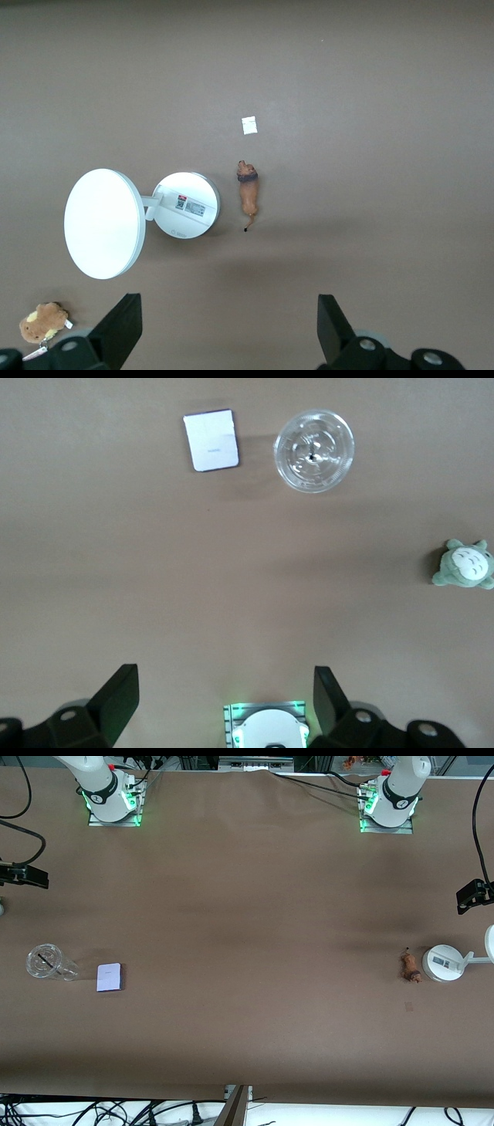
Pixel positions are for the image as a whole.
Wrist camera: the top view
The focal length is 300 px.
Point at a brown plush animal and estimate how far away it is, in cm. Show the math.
Location: (43, 321)
Edges: (33, 312), (54, 335)
Size in pixels = sqrt((54 - 33)**2 + (335 - 312)**2) = 31 px
Physical size ~ 5.8 cm
Depth = focal length * physical size / size in pixels = 300 * 5.8 / 31 = 56.1 cm
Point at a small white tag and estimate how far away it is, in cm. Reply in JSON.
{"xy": [249, 125], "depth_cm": 53.6}
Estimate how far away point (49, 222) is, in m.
0.570
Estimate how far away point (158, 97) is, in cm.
54.1
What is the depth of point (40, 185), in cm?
56.6
